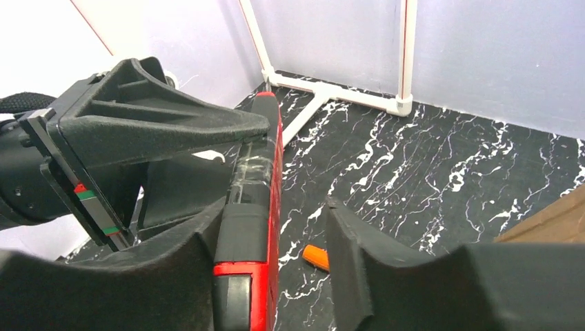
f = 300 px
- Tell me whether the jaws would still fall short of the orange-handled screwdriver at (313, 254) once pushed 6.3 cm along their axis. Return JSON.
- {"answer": true}
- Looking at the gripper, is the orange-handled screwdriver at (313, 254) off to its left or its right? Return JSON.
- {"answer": "right"}
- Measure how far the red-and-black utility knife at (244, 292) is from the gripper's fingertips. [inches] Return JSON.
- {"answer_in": 3}
